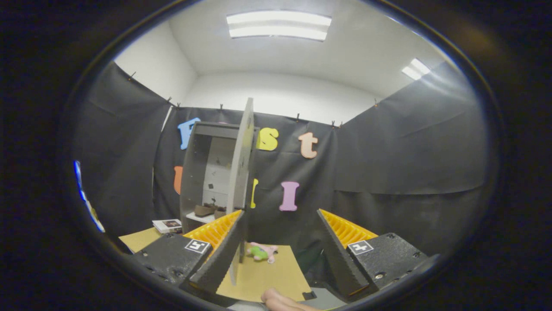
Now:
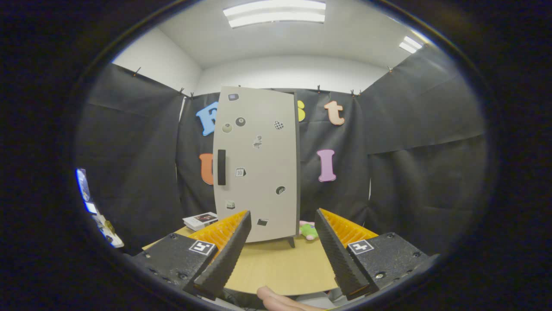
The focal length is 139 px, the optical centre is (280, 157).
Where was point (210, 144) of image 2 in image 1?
[183, 158]
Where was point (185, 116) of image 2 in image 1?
[168, 126]
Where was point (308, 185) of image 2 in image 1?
[268, 212]
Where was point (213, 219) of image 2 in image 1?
[177, 226]
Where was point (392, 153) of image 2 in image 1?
[356, 193]
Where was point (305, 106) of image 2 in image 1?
[279, 135]
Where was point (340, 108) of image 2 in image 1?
[314, 140]
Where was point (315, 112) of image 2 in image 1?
[288, 142]
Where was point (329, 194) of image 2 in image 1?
[288, 222]
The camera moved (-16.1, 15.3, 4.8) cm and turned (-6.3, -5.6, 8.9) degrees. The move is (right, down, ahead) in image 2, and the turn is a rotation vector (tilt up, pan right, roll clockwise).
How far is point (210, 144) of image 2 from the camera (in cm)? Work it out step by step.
Same point in image 1: (183, 158)
Lens distortion: too large to triangulate
Depth by eye ≈ 110.9 cm
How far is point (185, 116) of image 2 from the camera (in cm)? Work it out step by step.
Same point in image 1: (168, 126)
Lens distortion: too large to triangulate
Depth by eye ≈ 107.0 cm
